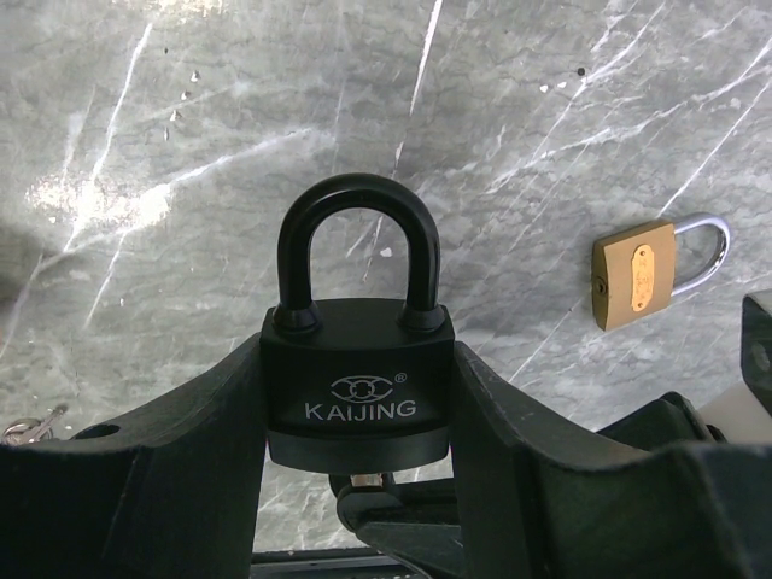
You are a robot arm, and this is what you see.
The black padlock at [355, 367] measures 5.3 cm across.
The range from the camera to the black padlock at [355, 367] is 12.4 cm.
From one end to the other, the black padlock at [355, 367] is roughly 8.2 cm.
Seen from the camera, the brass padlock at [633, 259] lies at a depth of 29.8 cm.
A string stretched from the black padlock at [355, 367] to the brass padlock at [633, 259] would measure 24.4 cm.
